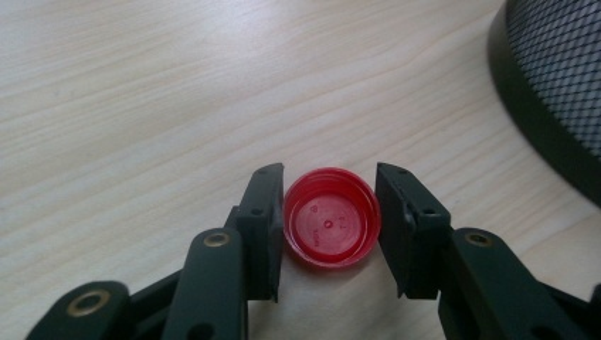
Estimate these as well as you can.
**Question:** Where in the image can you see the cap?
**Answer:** (329, 217)

